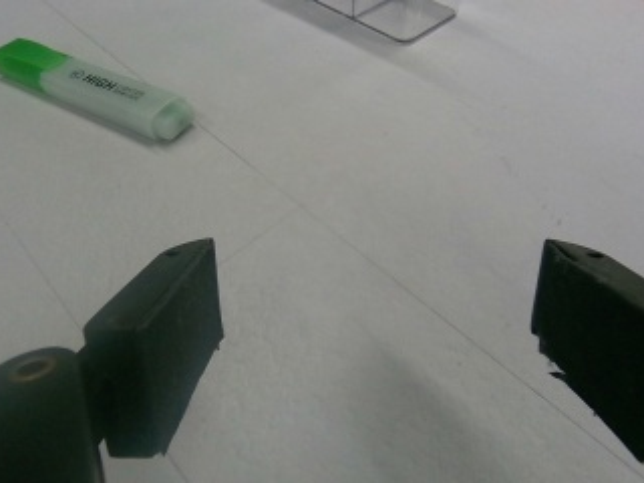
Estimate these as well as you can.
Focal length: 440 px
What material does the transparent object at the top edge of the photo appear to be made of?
It appears to be made of clear plastic.
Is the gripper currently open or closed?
The gripper is open.
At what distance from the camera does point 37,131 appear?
approximately 21.6 centimetres
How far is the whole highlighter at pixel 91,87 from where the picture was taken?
approximately 21.4 centimetres
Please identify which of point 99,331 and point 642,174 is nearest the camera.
point 99,331
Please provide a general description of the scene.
The photo looks down on a pale, mostly bare surface marked with thin lines, with dark gripper fingers at the left and right edges. A highlighter with a green end lies at the upper left. Part of a transparent object is visible at the top edge.
